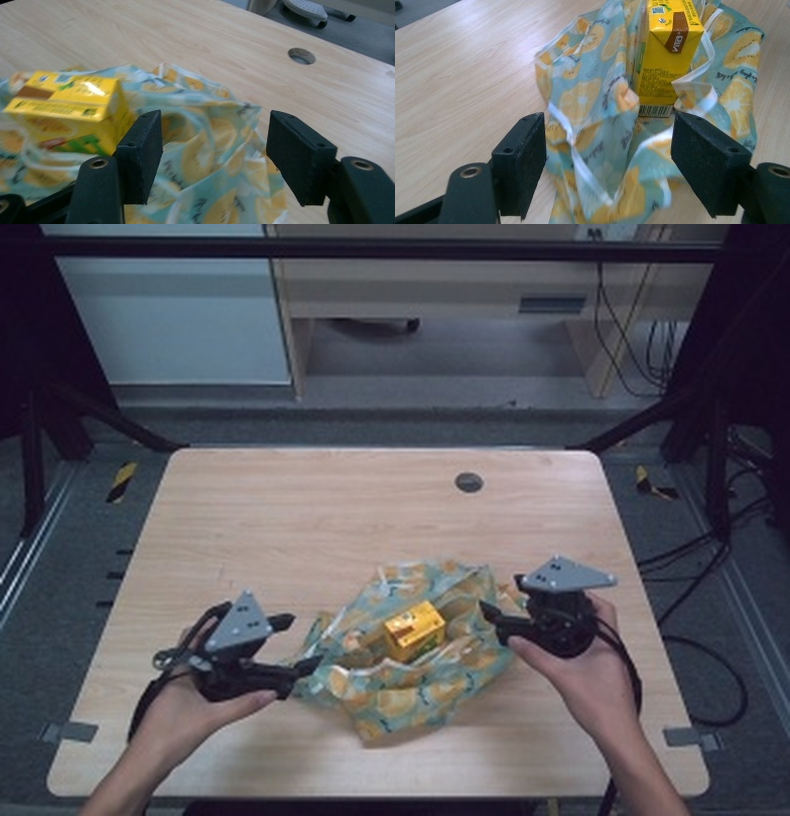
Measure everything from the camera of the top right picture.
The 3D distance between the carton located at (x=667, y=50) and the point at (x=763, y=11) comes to 33.4 centimeters.
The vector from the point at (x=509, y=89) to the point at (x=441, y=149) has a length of 10.1 centimeters.
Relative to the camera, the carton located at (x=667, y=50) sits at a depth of 17.6 centimeters.
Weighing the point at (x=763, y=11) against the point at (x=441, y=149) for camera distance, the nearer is the point at (x=441, y=149).
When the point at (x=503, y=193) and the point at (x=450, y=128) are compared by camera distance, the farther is the point at (x=450, y=128).
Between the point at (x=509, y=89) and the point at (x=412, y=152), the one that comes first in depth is the point at (x=412, y=152).
